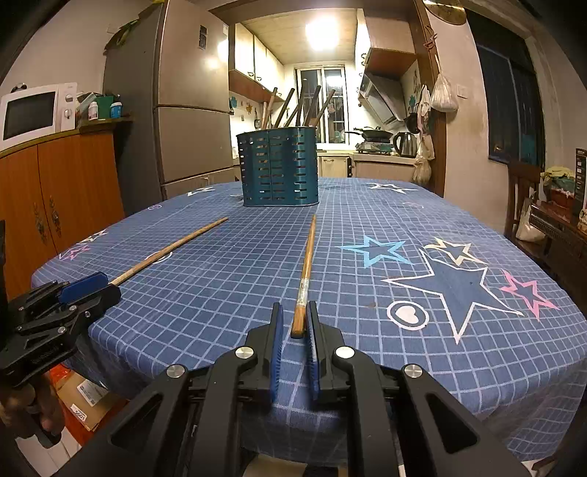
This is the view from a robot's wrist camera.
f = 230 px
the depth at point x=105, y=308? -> 134 mm
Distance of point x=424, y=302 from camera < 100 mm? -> no
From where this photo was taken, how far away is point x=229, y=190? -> 619 mm
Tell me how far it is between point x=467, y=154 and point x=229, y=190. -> 1382 mm
